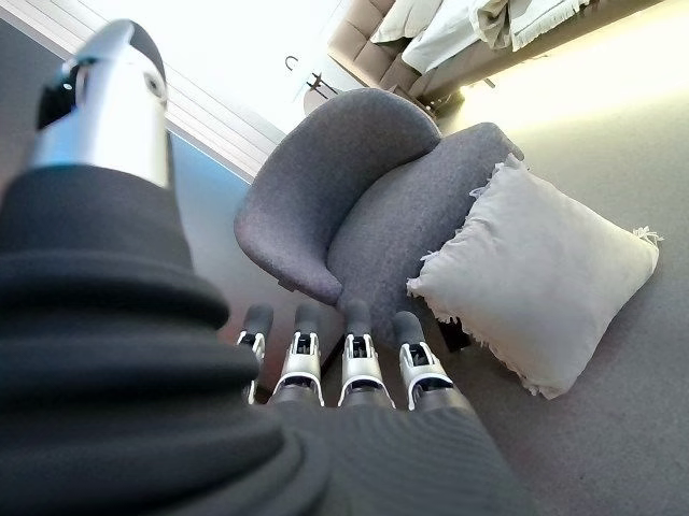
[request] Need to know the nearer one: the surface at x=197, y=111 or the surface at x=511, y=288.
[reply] The surface at x=511, y=288.
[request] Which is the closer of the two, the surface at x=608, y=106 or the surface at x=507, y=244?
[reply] The surface at x=507, y=244.
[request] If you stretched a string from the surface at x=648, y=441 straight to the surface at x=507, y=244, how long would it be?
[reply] 0.386 m.
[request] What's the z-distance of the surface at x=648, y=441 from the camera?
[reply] 0.574 m.
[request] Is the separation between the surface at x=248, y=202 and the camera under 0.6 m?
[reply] No.
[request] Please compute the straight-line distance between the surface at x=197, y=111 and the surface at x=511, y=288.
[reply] 2.064 m.
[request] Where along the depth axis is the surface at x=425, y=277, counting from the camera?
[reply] 0.747 m.
